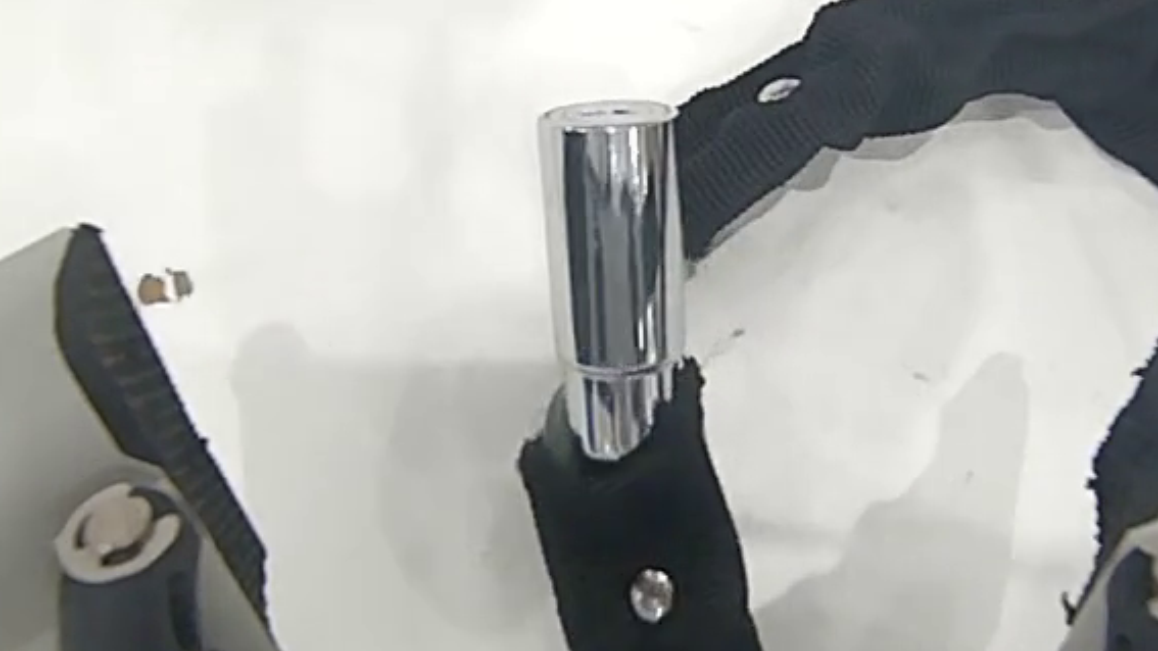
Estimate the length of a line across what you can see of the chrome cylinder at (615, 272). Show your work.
Real size ~ 4.7 cm
Edge pixels: (606, 100), (626, 455)
Apparent size = sqrt((626 - 606)**2 + (455 - 100)**2) = 356 px
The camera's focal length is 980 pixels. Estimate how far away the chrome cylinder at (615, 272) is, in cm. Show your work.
Distance from the camera = focal length * real size / apparent size = 980 * 4.7 / 356 = 12.9 cm
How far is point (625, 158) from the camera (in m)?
0.11
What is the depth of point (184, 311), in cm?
16.4
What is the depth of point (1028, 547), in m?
0.16
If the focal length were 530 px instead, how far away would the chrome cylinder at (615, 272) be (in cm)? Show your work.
Distance from the camera = focal length * real size / apparent size = 530 * 4.7 / 356 = 7.0 cm
